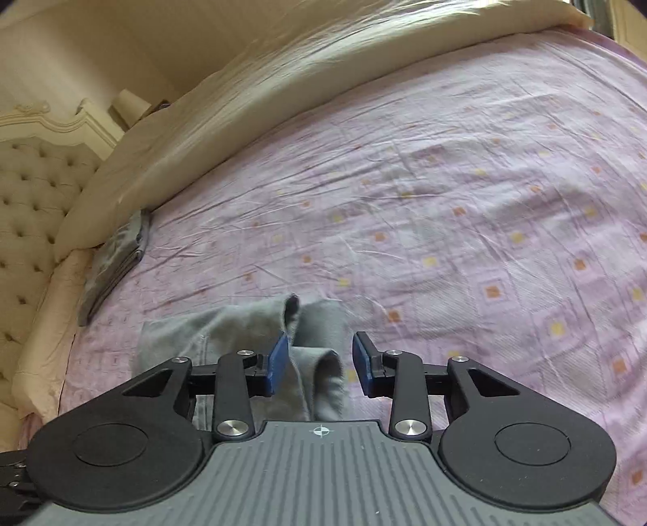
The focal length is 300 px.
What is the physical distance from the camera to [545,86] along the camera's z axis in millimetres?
270

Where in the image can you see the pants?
(242, 328)

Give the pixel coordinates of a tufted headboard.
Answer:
[32,194]

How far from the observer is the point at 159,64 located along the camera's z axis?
1729 millimetres

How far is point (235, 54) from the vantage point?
1.660 metres

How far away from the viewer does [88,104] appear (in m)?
1.184

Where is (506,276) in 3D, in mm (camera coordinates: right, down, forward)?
(140, 4, 198)

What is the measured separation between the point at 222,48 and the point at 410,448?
235.2cm

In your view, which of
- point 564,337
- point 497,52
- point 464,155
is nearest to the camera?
point 564,337

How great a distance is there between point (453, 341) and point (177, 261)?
1.458ft

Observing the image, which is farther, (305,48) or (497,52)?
(305,48)

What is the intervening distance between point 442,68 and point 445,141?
0.230 meters

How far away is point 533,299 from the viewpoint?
0.177 metres

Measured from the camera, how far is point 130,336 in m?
0.441

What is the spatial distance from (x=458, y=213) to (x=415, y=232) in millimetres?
45

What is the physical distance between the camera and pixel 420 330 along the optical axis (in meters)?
0.214

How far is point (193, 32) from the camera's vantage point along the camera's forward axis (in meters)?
1.503

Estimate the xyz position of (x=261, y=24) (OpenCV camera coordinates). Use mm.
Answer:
(-386, -1603, 1455)

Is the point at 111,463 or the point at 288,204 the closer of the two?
the point at 111,463
